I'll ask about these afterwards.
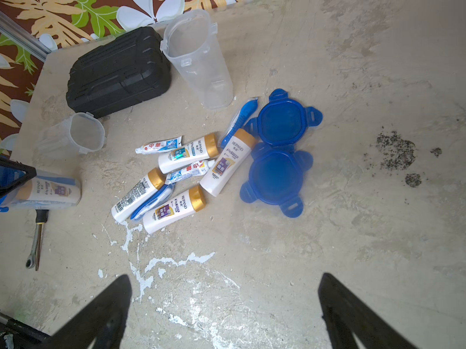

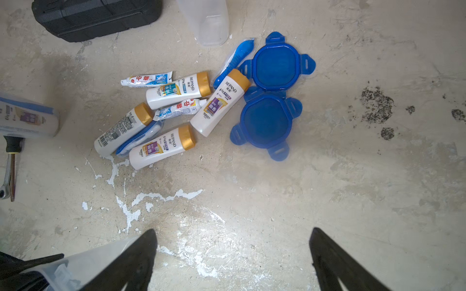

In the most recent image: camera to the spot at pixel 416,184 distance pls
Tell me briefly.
The depth is 24 centimeters.
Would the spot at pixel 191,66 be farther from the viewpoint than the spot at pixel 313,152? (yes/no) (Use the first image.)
No
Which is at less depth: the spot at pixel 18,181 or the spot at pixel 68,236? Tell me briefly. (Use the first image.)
Should be the spot at pixel 18,181.
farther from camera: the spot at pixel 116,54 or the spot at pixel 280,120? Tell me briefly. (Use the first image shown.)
It's the spot at pixel 116,54.
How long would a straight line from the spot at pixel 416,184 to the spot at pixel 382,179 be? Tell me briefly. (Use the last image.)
~4 centimeters
